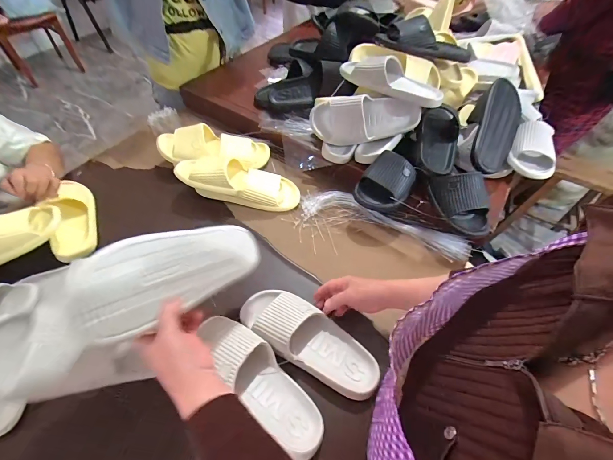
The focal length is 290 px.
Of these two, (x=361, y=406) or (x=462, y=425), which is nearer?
(x=462, y=425)

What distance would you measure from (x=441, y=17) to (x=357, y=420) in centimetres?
130.3

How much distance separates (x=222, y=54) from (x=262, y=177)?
0.55m

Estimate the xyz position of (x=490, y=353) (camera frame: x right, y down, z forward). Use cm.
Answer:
(13.8, 9.3, 22.1)

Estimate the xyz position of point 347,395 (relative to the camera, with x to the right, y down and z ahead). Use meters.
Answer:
(0.069, 0.275, 0.489)

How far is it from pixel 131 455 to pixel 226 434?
0.454ft

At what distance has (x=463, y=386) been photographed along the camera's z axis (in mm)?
223

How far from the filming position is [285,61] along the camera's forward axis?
1.00 metres

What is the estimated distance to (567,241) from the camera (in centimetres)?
22.7

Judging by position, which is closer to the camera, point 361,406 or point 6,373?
point 6,373

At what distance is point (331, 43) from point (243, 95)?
299 mm

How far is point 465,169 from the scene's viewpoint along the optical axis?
2.492 ft

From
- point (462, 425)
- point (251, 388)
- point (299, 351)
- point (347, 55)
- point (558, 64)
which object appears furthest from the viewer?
point (558, 64)

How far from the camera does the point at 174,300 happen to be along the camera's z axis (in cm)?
38.3

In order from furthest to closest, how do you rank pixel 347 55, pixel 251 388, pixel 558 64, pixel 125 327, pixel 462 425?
pixel 558 64
pixel 347 55
pixel 251 388
pixel 125 327
pixel 462 425

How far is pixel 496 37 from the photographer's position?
1.06 m

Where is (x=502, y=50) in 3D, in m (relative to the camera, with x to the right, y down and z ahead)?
(0.660, -0.604, 0.988)

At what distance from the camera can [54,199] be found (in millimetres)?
654

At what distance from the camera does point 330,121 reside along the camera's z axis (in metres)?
0.72

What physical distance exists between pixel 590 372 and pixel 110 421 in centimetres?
60.0

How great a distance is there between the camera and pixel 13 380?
13.41 inches

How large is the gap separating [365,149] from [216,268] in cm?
49.3

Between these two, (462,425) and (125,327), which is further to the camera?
(125,327)
